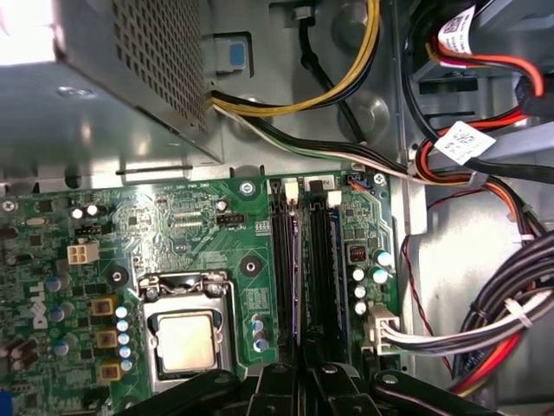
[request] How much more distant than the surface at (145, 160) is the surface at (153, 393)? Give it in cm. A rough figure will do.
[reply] 3cm
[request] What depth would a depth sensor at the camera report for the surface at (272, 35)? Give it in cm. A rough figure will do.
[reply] 20cm
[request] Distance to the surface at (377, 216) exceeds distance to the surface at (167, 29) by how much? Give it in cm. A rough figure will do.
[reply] 9cm
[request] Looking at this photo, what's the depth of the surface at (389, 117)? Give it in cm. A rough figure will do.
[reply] 20cm
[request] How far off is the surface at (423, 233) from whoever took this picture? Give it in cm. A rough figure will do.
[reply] 20cm
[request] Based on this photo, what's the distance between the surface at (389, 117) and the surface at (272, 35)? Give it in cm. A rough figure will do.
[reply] 8cm
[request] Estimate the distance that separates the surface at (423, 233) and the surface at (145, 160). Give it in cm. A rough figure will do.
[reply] 16cm
